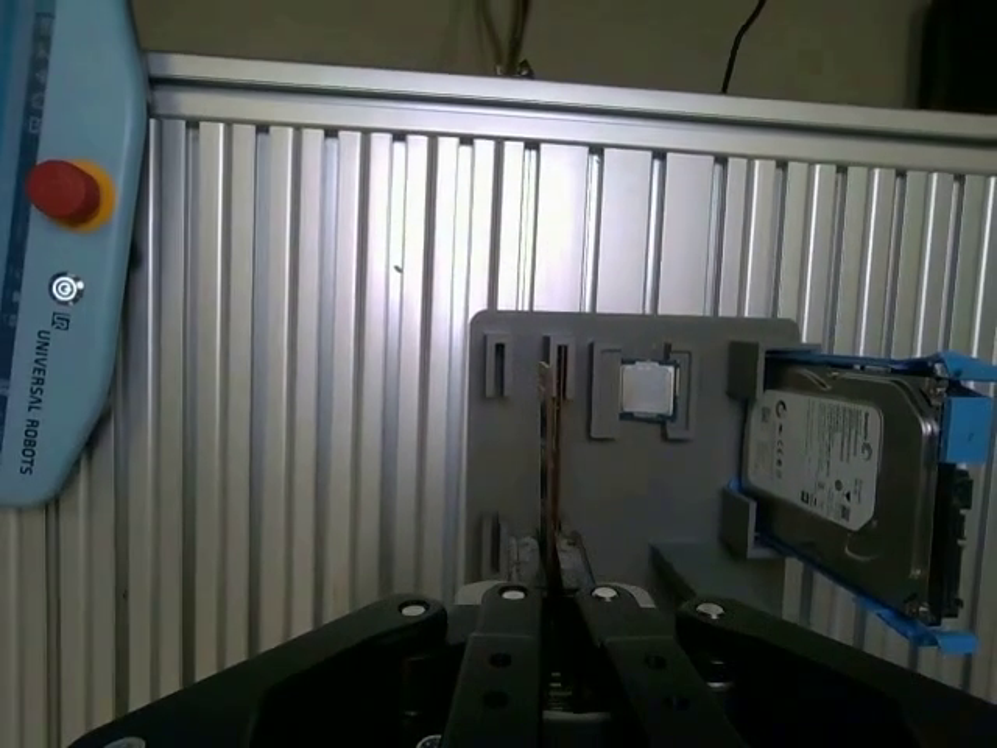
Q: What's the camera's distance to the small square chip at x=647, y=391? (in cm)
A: Approximately 37.0 cm
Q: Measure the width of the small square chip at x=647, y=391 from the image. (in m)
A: Approximately 0.032 m
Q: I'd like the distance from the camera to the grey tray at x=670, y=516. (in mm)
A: Approximately 385 mm
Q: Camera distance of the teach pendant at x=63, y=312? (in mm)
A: Approximately 326 mm
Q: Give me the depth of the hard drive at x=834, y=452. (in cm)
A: Approximately 29.3 cm
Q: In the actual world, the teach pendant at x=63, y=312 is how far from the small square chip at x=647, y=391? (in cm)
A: Approximately 32.8 cm
